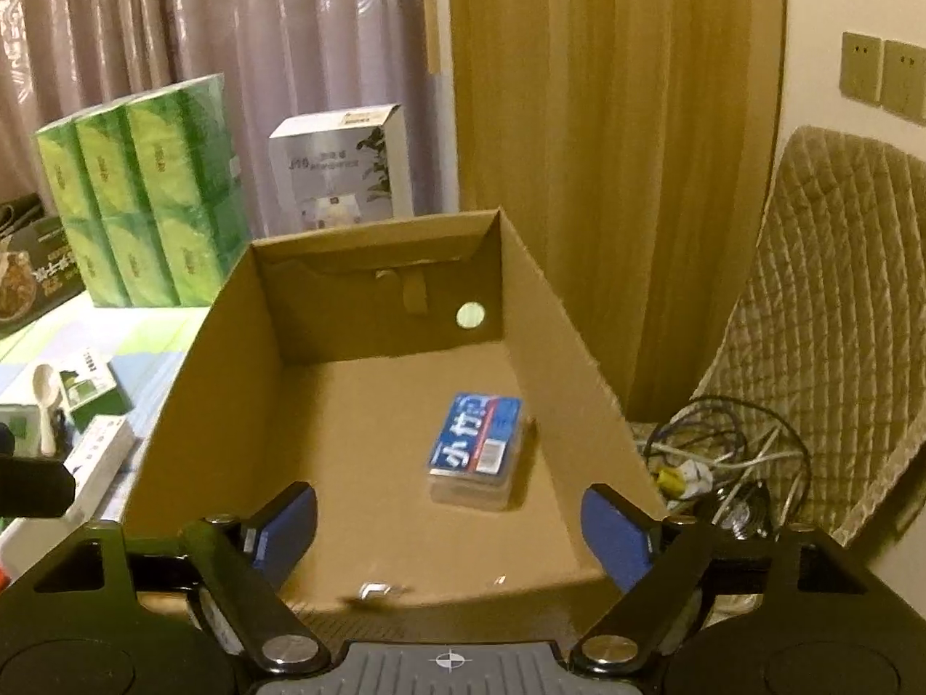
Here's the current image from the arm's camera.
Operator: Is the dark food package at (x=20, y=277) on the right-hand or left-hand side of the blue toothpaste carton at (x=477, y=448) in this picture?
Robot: Left
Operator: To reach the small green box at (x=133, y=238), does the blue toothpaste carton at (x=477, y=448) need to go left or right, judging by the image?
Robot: Left
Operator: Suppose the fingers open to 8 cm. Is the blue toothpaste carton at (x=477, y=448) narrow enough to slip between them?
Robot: Yes
